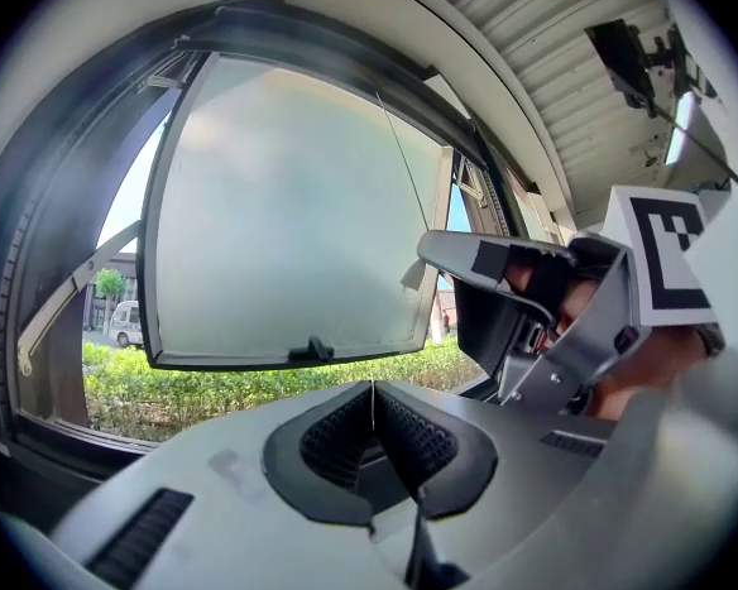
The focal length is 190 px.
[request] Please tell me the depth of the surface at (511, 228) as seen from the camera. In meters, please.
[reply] 0.423 m
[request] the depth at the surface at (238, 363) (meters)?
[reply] 0.381 m
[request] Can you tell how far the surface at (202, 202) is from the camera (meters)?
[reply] 0.298 m
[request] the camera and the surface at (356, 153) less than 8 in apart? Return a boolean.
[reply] false
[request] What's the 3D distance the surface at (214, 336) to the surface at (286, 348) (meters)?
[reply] 0.171 m
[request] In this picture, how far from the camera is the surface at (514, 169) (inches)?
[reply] 53.2 in
